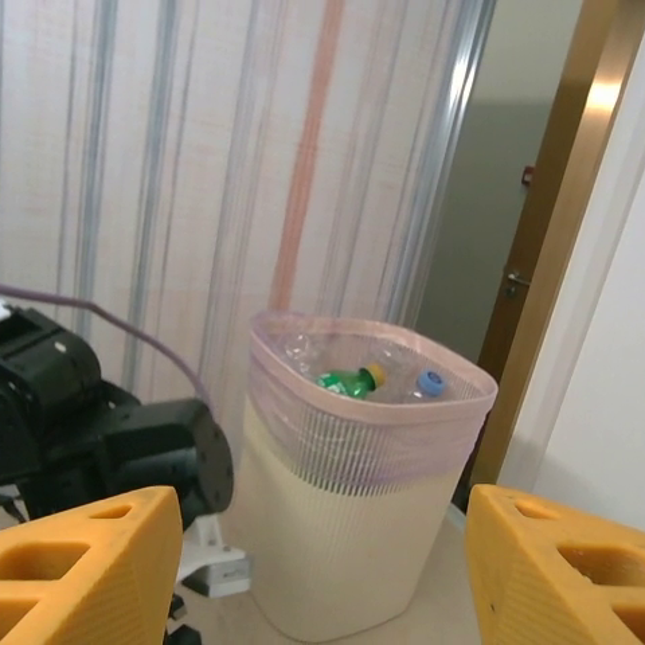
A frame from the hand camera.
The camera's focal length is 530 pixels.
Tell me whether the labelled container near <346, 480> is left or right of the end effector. right
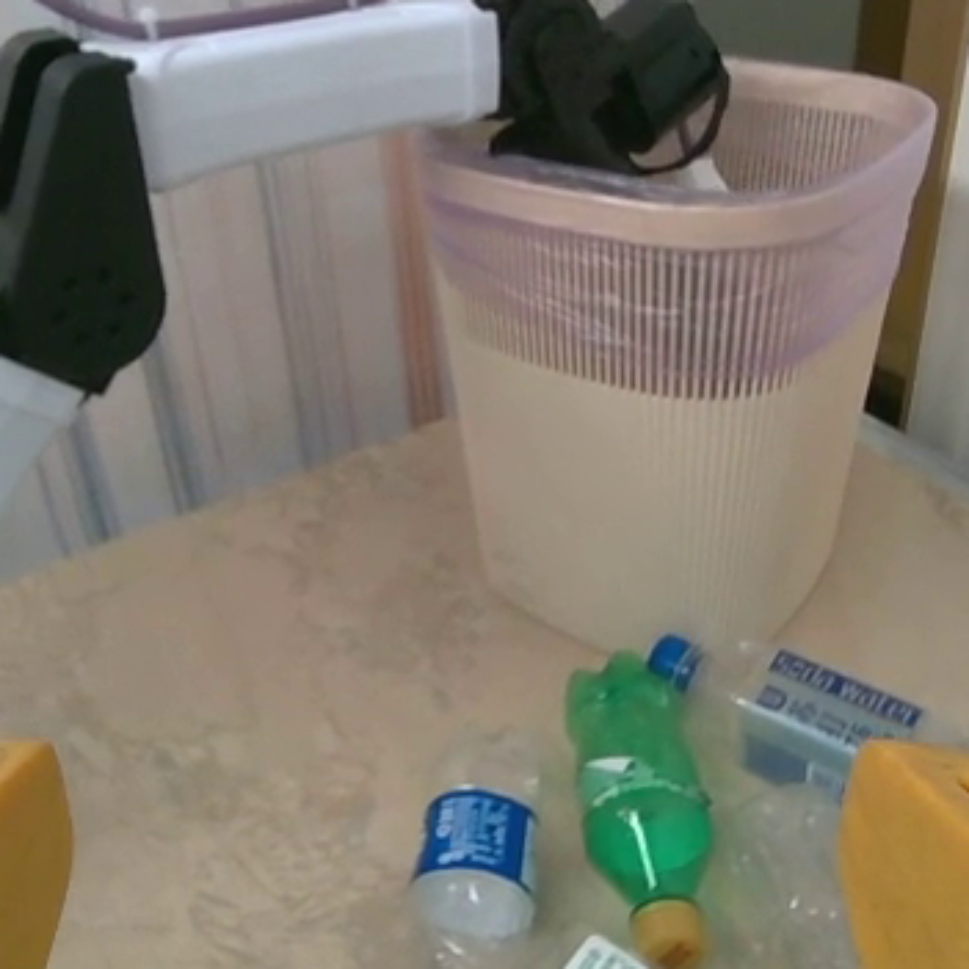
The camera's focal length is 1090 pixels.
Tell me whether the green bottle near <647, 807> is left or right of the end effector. right
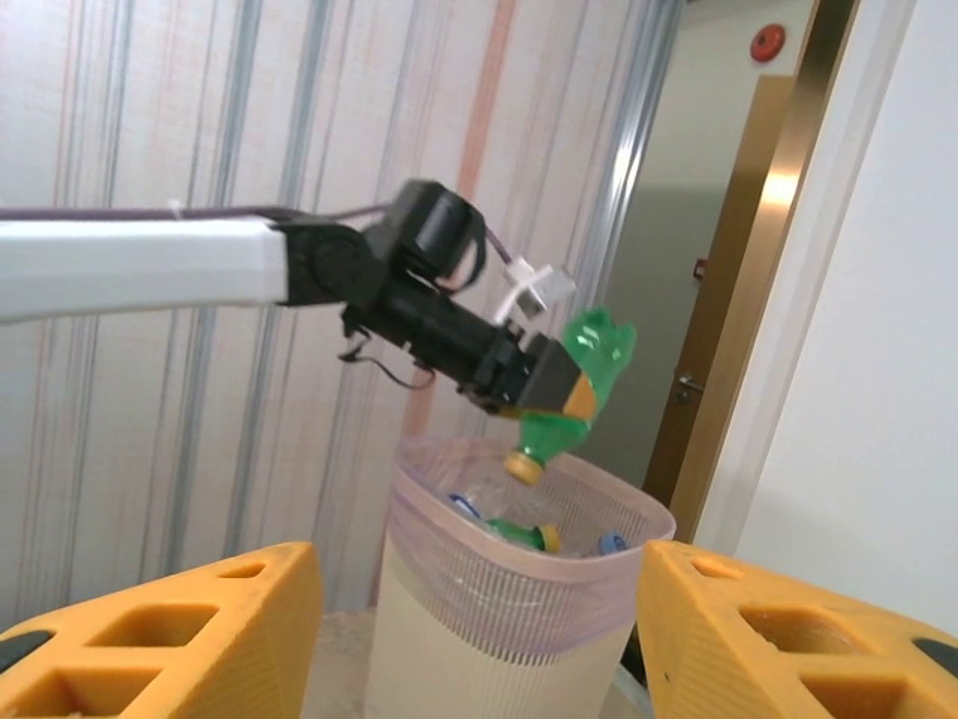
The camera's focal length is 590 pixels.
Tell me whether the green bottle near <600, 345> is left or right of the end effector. right
